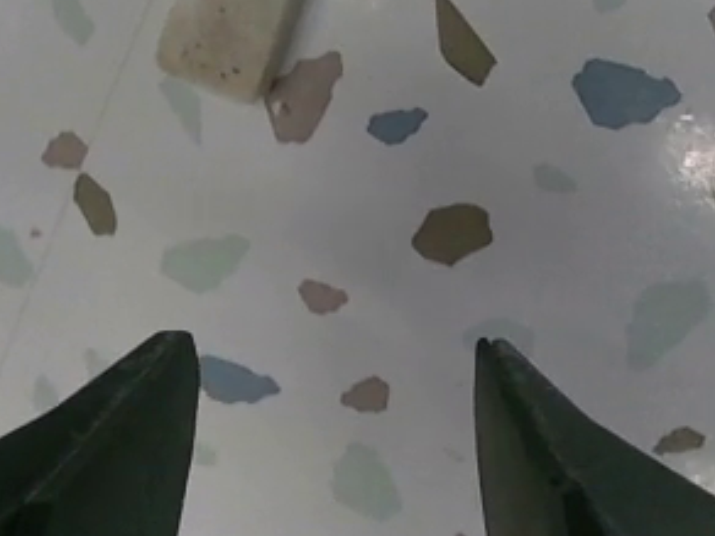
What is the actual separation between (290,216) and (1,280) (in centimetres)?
7.0

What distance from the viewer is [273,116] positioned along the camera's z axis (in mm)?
185

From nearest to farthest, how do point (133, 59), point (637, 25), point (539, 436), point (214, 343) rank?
point (539, 436) → point (637, 25) → point (133, 59) → point (214, 343)

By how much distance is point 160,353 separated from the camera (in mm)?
133

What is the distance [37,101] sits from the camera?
0.194 metres

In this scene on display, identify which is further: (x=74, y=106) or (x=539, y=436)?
(x=74, y=106)

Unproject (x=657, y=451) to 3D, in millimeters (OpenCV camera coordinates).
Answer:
(62, 38, 198)

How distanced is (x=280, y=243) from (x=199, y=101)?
3.3cm

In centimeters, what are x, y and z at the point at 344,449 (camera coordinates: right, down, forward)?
(-0.3, 3.9, 21.3)

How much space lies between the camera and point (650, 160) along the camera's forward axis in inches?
6.84

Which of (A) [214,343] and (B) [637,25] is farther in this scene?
(A) [214,343]

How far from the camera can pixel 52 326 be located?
0.215 metres

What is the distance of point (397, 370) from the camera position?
20.3 centimetres

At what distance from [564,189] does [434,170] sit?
0.082 ft

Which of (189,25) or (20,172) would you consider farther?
(20,172)

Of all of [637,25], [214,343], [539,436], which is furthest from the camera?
[214,343]

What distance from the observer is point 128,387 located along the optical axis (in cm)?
11.7

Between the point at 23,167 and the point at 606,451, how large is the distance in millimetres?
146

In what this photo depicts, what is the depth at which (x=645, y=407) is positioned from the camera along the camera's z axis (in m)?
0.194

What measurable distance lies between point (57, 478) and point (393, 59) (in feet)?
0.358

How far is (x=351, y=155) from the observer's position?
185 mm

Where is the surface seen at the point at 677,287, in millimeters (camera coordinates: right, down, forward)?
(61, 4, 182)

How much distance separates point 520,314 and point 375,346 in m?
0.031
